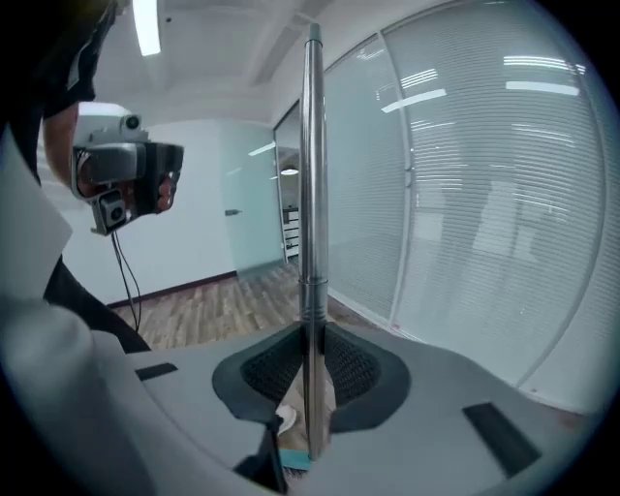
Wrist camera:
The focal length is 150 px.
Operator: From where the camera stands, is pixel (379, 322) or pixel (273, 288) closer?
Robot: Pixel (379, 322)
Operator: Give the depth of pixel (257, 166) relative to the camera.
Robot: 1.92 meters
Operator: Which of the two, pixel (302, 286) or pixel (256, 294), is further from the camera?
Robot: Pixel (256, 294)
Operator: What distance is pixel (242, 263) from the camera at?
Robot: 2.09 meters
Operator: What is the depth value of pixel (177, 252)?
Robot: 1.57 meters
